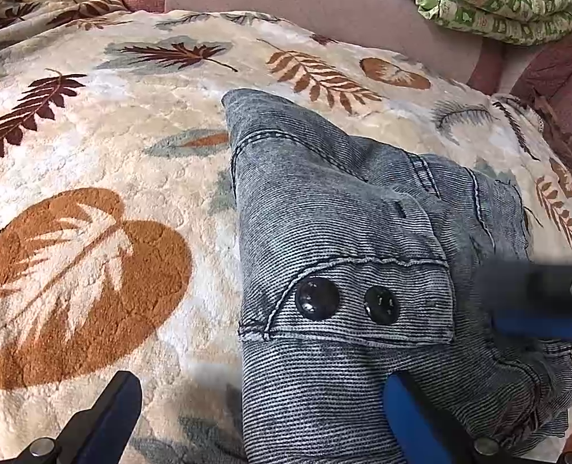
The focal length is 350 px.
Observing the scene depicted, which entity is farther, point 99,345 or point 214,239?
point 214,239

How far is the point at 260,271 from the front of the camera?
4.86 inches

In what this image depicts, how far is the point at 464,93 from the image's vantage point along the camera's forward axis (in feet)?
1.868

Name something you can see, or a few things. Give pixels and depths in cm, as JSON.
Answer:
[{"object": "plush cream blanket", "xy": [43, 208], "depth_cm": 16.8}, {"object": "pants", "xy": [350, 301], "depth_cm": 11.3}]

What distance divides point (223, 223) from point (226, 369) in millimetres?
87

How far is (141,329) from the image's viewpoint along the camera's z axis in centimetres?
14.0

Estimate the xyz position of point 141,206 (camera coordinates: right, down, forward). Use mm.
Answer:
(-82, -17, 189)

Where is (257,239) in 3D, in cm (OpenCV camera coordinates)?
(-1.1, 0.3, 13.4)

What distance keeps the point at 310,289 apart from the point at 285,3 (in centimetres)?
59.7

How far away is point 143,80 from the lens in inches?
11.19

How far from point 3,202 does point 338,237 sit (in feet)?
0.640

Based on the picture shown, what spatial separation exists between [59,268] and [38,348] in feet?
0.144

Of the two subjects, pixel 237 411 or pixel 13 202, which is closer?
pixel 237 411

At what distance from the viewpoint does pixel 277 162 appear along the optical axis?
0.158 m

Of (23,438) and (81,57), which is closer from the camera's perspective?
(23,438)

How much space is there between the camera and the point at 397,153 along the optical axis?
219 millimetres

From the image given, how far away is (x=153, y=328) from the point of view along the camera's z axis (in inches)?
5.61

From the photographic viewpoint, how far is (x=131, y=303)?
147 mm
